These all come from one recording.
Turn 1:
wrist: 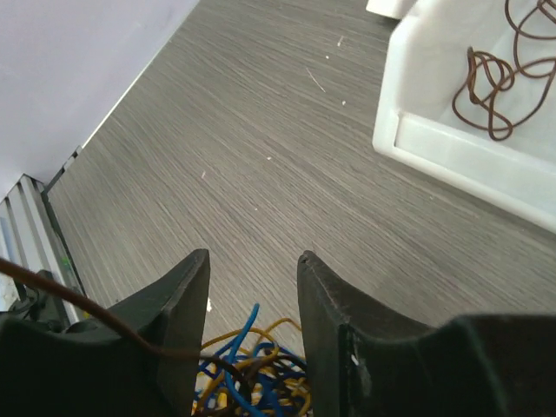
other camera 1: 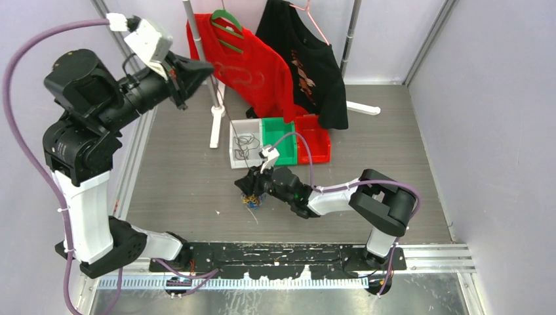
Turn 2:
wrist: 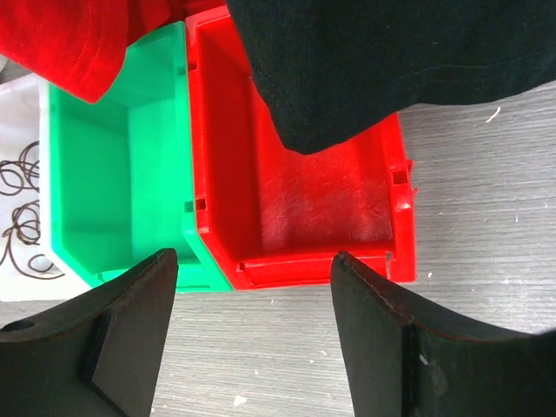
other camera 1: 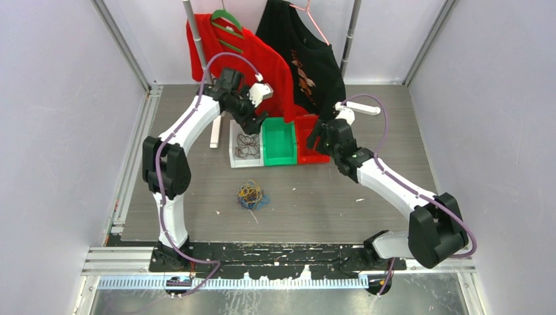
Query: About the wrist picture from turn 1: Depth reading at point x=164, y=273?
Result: 321 mm
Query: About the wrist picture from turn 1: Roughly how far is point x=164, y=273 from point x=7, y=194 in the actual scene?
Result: 386 mm
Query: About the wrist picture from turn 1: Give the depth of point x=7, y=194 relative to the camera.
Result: 541 mm
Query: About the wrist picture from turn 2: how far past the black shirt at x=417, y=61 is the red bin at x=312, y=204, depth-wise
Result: 178 mm
